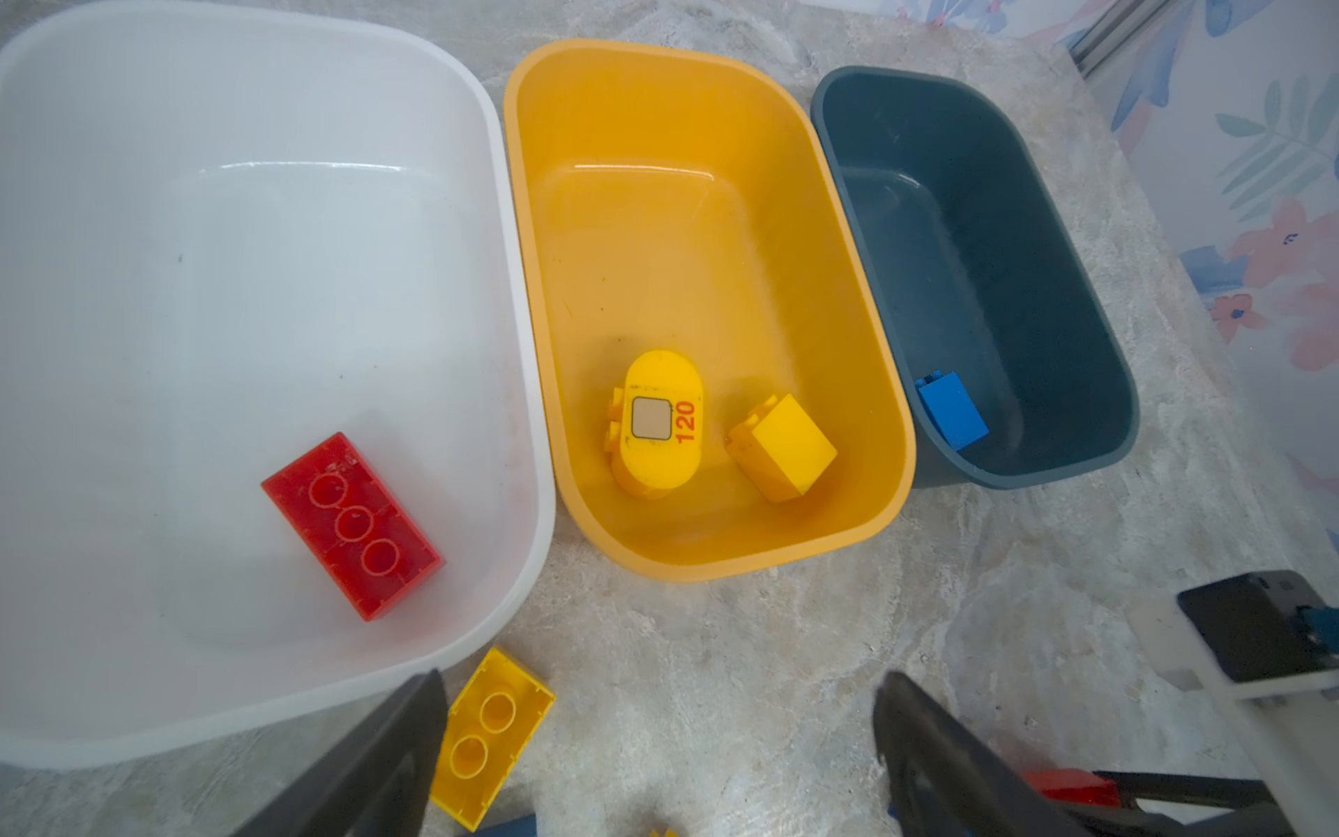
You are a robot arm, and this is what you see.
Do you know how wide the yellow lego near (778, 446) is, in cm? 4 cm
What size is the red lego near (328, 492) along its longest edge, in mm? 65 mm
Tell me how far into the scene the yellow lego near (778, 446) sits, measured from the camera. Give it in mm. 232 mm
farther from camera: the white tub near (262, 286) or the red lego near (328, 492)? the white tub
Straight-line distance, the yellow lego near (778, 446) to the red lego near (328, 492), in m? 0.20 m
